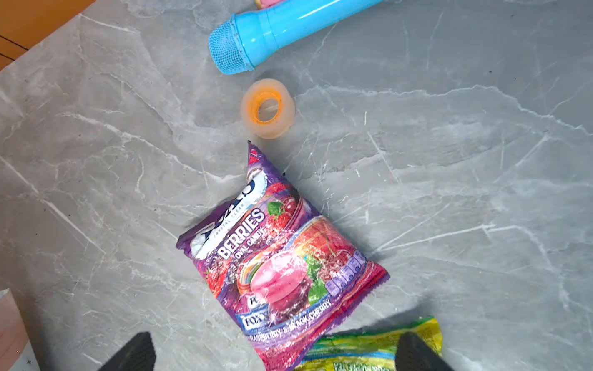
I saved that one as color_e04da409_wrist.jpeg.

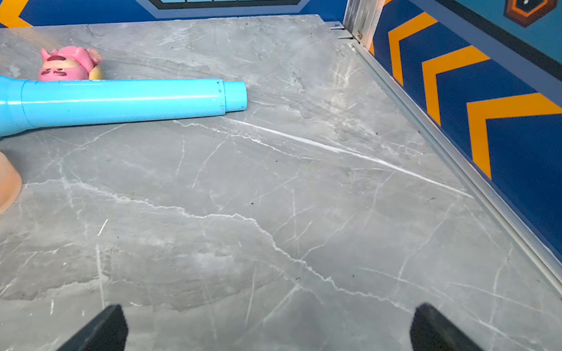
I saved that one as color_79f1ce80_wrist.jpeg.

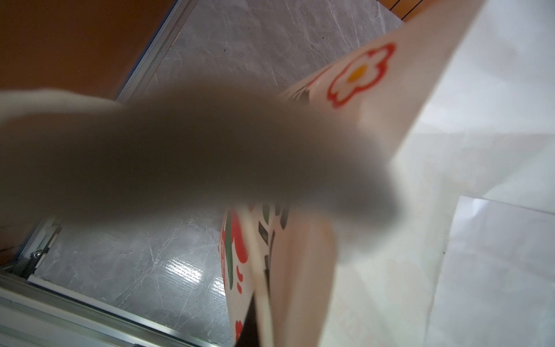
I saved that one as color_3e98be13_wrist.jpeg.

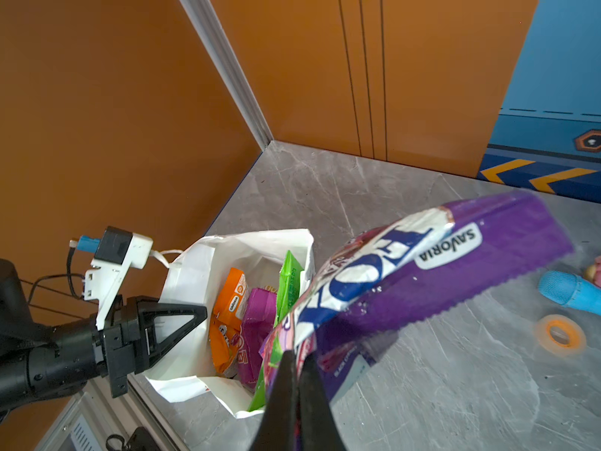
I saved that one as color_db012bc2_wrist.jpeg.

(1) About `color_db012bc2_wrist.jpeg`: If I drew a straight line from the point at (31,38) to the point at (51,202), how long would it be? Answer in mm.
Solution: 253 mm
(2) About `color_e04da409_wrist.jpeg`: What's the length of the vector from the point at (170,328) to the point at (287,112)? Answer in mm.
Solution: 244 mm
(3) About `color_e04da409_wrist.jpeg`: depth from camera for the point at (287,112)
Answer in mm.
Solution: 269 mm
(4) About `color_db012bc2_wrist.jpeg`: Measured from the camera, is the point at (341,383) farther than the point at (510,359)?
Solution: no
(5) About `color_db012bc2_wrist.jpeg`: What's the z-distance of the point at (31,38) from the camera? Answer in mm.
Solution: 385 mm
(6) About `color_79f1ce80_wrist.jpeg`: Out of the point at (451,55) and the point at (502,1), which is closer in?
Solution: the point at (502,1)
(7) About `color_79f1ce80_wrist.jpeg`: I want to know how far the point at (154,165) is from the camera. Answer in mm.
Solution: 227 mm
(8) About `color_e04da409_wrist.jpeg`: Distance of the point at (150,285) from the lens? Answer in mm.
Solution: 300 mm
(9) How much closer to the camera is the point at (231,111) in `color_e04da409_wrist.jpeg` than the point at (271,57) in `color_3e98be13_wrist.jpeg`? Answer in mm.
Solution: 69 mm
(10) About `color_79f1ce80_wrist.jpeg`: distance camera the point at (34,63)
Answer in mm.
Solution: 291 mm
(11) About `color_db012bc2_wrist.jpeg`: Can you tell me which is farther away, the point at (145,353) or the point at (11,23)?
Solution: the point at (11,23)
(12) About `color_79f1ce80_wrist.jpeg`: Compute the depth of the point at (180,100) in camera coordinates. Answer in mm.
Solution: 242 mm
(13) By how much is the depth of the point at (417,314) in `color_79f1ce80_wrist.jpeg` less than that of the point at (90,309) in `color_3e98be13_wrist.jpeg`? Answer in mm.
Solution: 186 mm
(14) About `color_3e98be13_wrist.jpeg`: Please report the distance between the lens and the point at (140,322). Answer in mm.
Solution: 297 mm
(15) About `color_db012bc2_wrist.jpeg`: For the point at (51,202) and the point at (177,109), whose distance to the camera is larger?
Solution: the point at (177,109)
